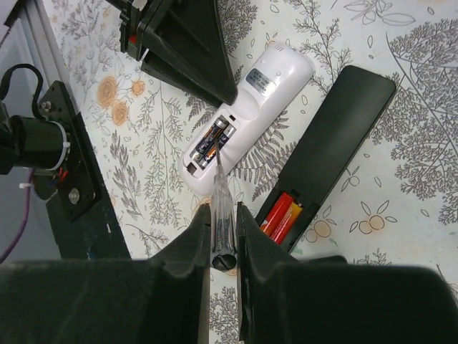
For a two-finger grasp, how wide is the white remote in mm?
Around 35 mm, I'd say.
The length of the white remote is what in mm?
Best guess, 140 mm.
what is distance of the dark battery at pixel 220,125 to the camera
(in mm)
It's roughly 233 mm from the lens.
